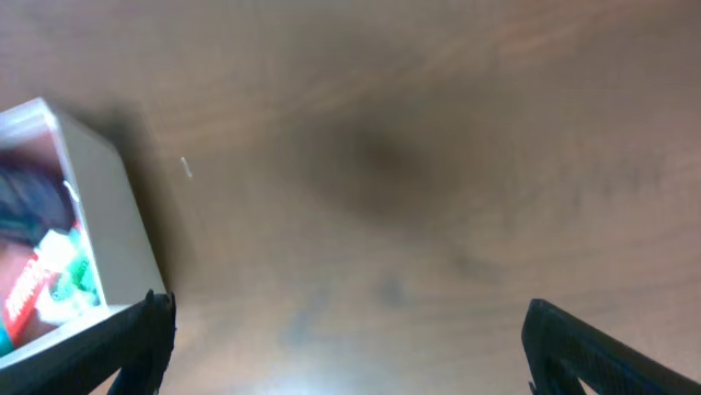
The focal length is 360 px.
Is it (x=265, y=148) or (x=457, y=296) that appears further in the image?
(x=265, y=148)

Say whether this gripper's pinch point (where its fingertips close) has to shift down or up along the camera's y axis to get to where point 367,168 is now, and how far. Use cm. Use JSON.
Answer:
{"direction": "up", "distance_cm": 6.3}

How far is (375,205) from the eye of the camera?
353 mm

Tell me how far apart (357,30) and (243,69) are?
0.142m

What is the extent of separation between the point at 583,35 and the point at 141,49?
520mm

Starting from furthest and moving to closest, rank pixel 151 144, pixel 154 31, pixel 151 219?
pixel 154 31
pixel 151 144
pixel 151 219

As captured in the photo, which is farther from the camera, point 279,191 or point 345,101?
point 345,101

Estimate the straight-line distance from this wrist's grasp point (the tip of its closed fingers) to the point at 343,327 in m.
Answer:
0.239

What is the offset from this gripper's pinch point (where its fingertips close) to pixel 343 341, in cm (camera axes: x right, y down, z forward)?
(-0.3, 9.5, 22.1)

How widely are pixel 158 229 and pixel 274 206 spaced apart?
0.392ft

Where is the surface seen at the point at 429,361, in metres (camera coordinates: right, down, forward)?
(0.072, 0.144, 0.307)

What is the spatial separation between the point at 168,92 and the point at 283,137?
0.494 ft

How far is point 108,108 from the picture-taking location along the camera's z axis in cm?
40.4

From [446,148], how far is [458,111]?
0.047m

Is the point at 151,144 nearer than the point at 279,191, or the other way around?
the point at 279,191

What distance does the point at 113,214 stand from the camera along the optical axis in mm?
310

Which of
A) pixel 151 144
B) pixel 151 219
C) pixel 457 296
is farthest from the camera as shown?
pixel 151 144

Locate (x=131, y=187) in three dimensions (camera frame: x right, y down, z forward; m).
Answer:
(-0.227, -0.009, 0.373)

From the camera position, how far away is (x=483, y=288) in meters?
0.324

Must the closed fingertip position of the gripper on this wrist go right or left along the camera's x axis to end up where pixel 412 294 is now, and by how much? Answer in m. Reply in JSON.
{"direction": "right", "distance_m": 0.060}

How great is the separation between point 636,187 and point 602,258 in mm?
84

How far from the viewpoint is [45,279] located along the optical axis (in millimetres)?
315

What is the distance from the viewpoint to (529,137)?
14.47 inches

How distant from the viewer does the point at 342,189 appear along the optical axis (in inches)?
14.19

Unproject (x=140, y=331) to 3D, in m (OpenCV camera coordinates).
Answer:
(-0.047, 0.031, 0.081)

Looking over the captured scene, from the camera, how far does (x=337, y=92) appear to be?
0.396 m

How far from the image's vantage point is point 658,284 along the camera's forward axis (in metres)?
0.317
